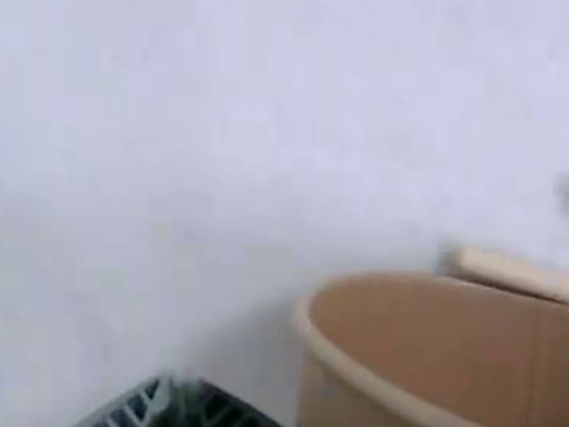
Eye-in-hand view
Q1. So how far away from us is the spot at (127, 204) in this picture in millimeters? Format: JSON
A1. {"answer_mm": 148}

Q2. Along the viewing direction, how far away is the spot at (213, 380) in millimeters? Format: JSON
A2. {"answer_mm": 151}

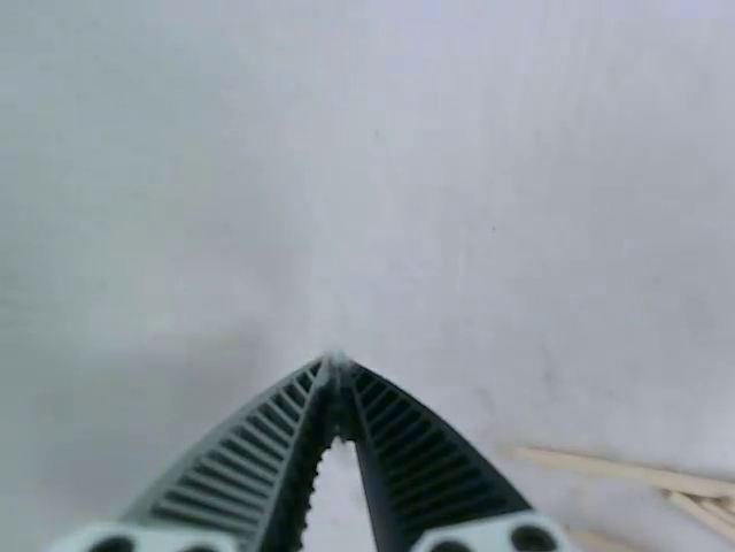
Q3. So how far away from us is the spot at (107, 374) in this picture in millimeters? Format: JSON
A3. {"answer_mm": 162}

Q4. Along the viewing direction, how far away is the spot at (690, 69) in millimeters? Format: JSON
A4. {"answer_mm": 133}

